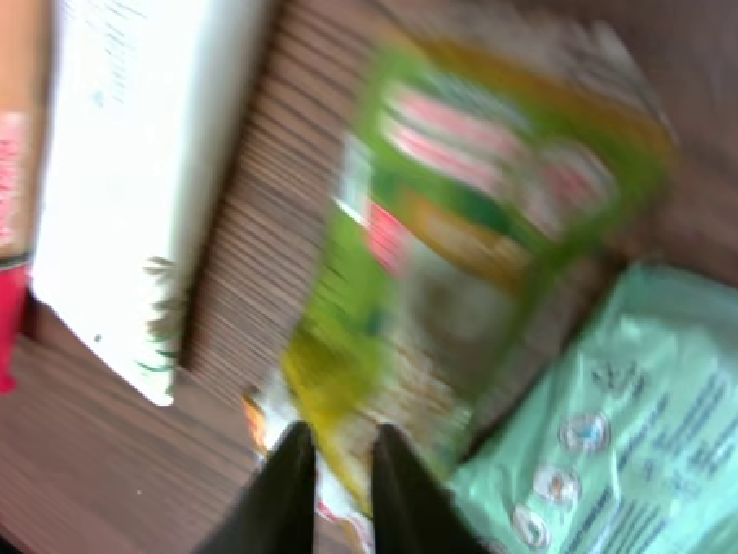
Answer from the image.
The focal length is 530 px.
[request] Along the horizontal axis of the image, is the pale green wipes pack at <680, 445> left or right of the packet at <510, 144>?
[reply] right
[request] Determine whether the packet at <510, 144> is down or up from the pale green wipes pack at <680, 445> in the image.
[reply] up
